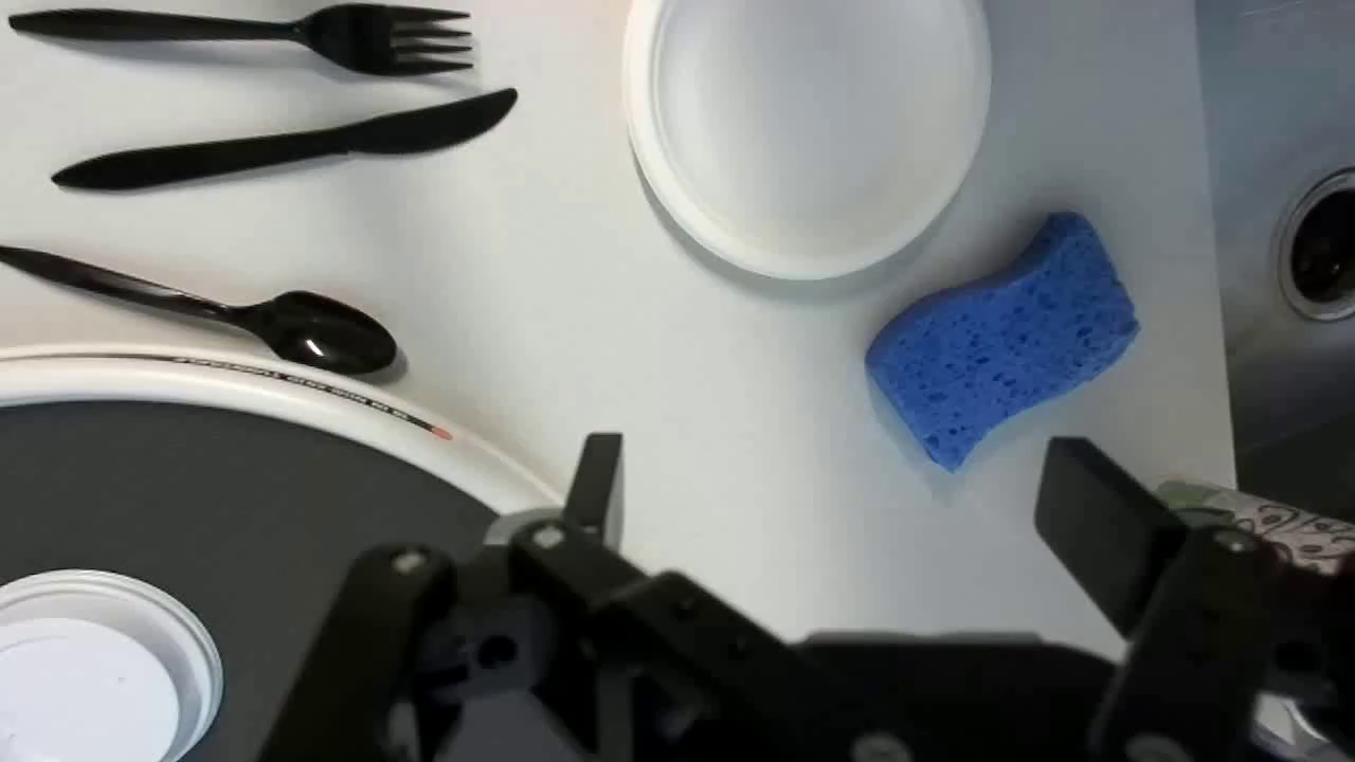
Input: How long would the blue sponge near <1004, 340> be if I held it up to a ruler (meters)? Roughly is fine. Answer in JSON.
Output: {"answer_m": 0.11}
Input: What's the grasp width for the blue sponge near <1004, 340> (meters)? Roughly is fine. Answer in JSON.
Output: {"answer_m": 0.07}
